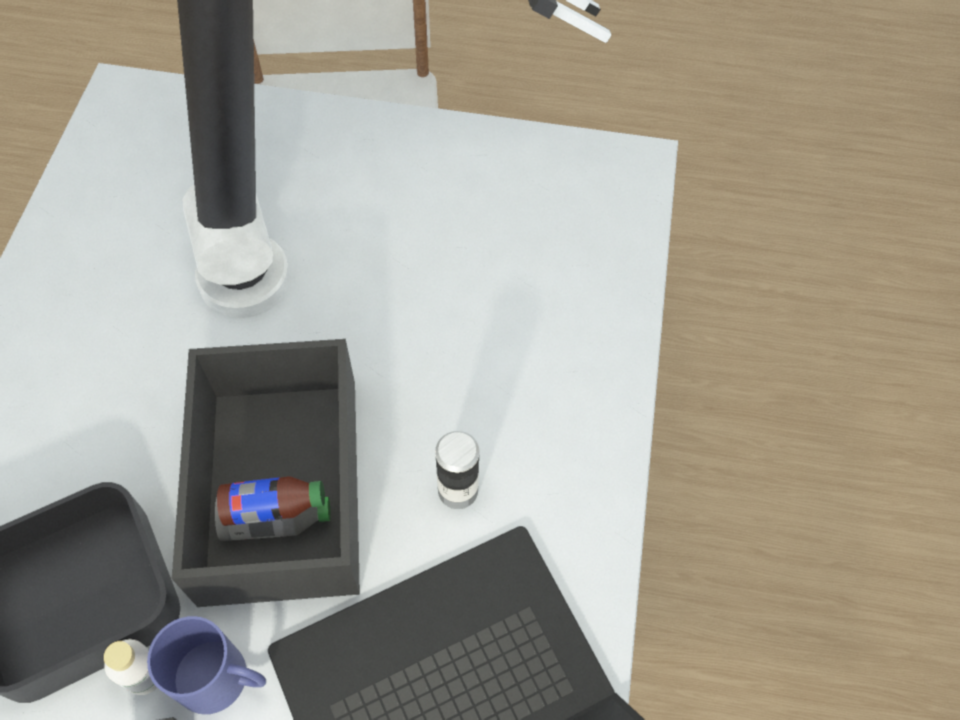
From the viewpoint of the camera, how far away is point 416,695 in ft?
3.714

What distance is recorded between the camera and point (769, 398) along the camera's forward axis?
2.354 meters

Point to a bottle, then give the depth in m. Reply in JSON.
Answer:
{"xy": [129, 666], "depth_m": 1.070}

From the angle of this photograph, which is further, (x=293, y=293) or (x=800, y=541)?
(x=800, y=541)

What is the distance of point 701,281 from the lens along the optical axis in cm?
252.0

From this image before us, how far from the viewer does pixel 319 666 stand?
1.148 m

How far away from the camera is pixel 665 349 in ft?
7.932

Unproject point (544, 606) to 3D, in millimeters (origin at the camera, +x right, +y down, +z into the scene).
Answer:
(79, 302, 1186)

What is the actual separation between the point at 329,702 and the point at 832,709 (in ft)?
4.255

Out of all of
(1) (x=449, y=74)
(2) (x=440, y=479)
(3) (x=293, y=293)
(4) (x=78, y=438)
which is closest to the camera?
(2) (x=440, y=479)

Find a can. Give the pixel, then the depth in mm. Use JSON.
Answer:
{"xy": [457, 469], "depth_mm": 1145}

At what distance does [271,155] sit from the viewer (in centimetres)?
154.9

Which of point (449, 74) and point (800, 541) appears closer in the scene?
point (800, 541)

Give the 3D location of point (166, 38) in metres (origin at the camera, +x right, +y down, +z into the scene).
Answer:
(-0.951, -0.975, 2.932)

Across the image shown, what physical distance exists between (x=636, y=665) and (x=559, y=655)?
3.137 feet

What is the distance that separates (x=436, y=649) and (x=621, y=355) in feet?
1.594

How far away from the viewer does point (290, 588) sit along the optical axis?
1.156 metres

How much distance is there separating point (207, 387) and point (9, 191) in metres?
1.713

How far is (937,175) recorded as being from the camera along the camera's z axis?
2.706 m
